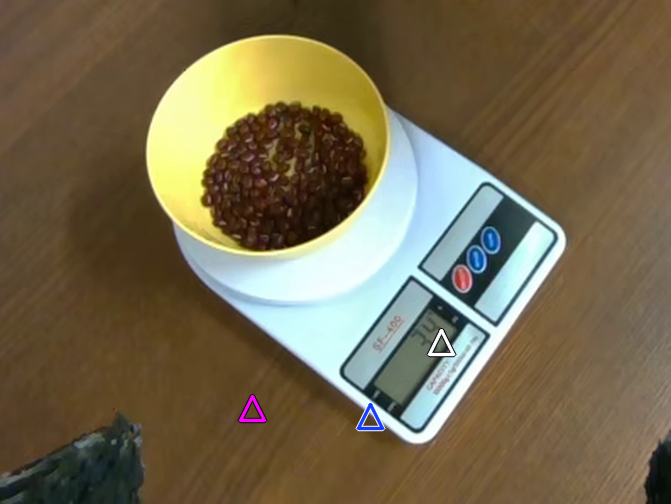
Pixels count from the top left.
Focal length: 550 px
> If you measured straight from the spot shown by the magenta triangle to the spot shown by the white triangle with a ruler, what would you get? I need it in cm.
approx 11.5 cm
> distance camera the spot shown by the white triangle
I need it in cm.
Approximately 30.1 cm.
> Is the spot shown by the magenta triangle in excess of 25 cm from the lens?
Yes
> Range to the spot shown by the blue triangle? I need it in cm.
About 31.0 cm.
